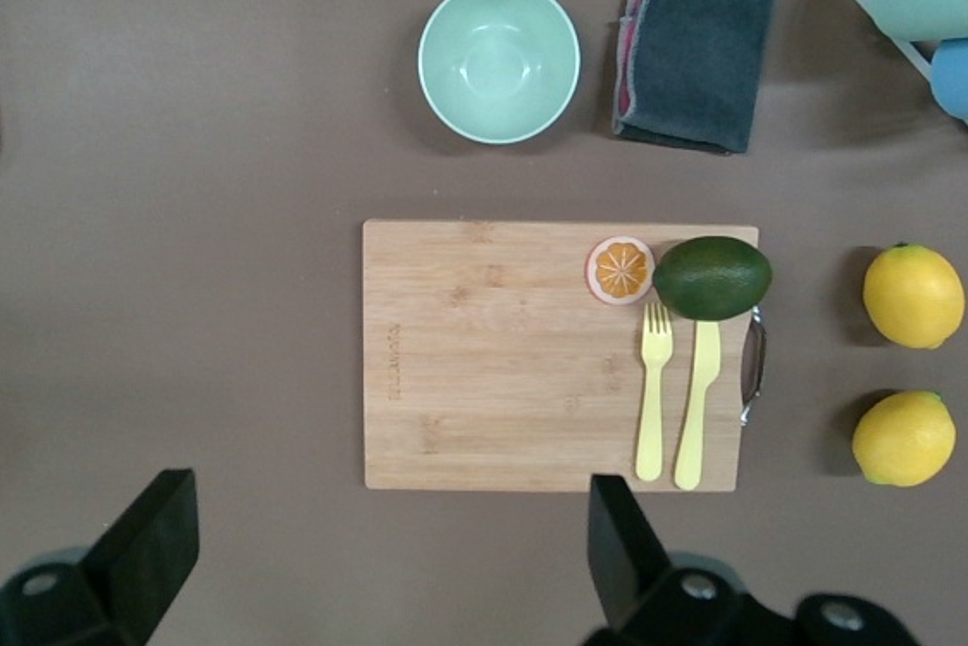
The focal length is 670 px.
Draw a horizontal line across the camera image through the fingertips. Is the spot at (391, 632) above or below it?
The spot at (391, 632) appears below the fingertips in the camera image.
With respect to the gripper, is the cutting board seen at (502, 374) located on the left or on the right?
Easy: right.
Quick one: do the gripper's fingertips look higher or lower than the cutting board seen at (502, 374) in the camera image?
The gripper's fingertips are lower in the camera image.
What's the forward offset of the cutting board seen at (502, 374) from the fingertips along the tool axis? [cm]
About 39.8cm along the axis.
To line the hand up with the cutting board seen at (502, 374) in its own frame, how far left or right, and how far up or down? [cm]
Move the gripper 6.5cm to the right and 9.6cm down.
